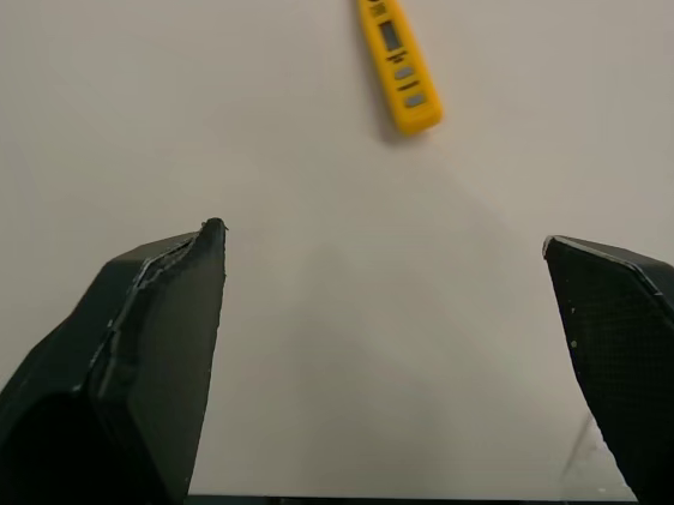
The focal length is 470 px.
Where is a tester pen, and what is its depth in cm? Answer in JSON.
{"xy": [397, 61], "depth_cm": 18.2}
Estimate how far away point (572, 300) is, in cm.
8.9
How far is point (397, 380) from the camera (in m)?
0.144
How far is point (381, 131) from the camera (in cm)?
17.5
